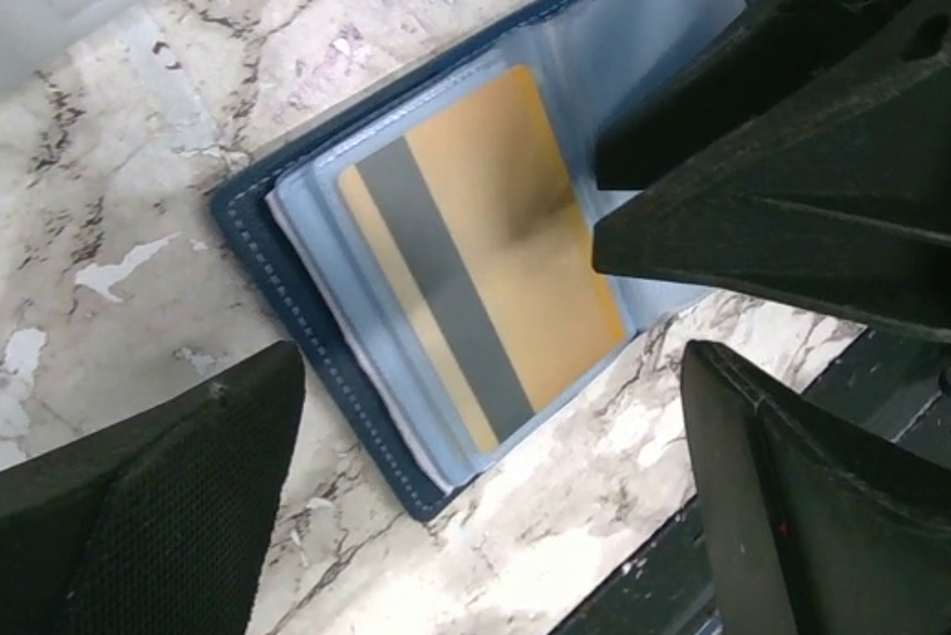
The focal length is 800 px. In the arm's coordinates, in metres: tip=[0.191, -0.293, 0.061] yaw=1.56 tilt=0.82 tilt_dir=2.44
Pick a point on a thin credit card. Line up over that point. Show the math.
Thin credit card: pixel (461, 202)
Going straight down, the gripper lands at: (397, 300)
Error right in the picture ≈ 0.017 m
Error up in the picture ≈ 0.021 m
Picture right, in the arm's axes = (cos(yaw), sin(yaw)) = (cos(1.56), sin(1.56)) = (0.011, 1.000)
Picture up, in the arm's axes = (-sin(yaw), cos(yaw)) = (-1.000, 0.011)
Move = error right × picture right + error up × picture up = 0.017 × (0.011, 1.000) + 0.021 × (-1.000, 0.011) = (-0.021, 0.017) m
Goal = tip + move = (0.191, -0.293) + (-0.021, 0.017) = (0.170, -0.276) m
Length of the move = √((-0.021)² + 0.017²) = 0.027 m
Already lined up (within 0.02 m)? 0.027 ≥ 0.02, so no
